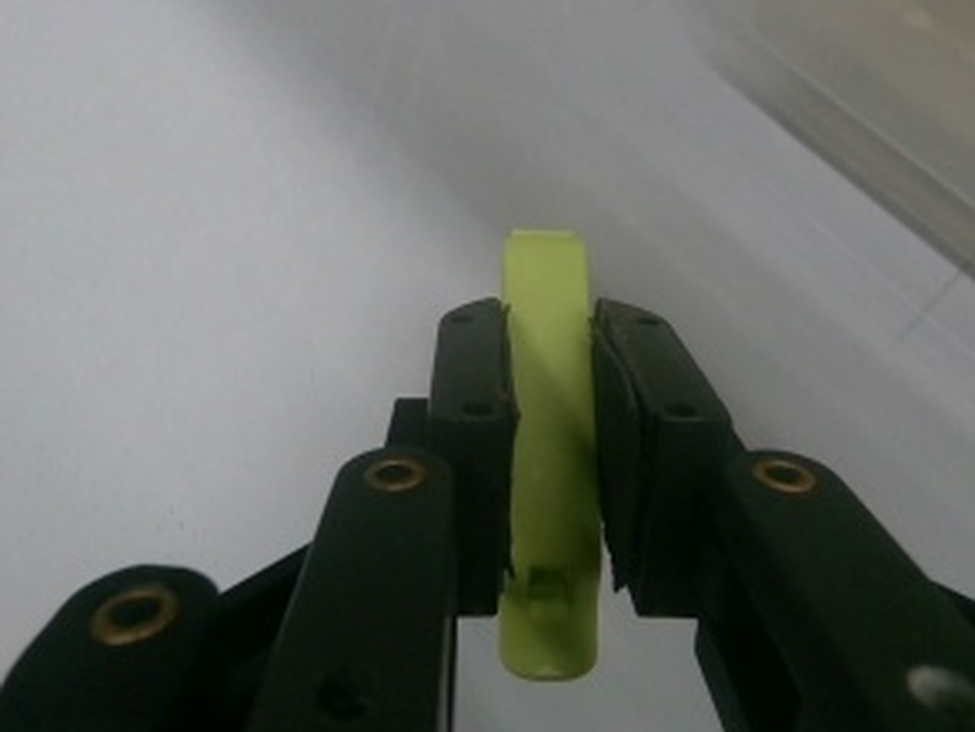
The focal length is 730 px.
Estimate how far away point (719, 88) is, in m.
0.170
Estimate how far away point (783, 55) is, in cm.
17.3
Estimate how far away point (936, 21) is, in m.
0.176
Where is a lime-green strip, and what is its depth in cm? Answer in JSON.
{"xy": [552, 593], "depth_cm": 9.1}
